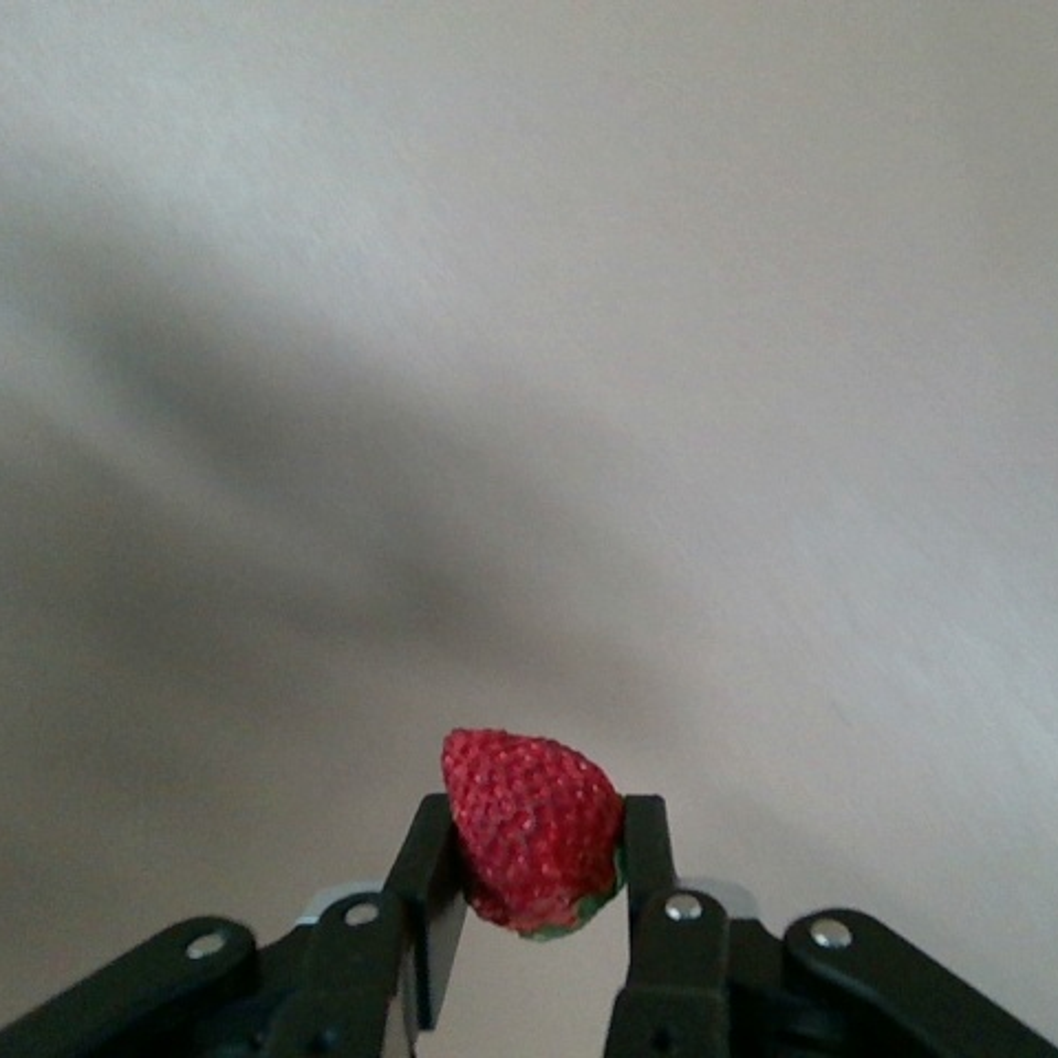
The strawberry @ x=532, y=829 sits 13.4 cm from the camera.
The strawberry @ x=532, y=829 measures 2.7 cm across.
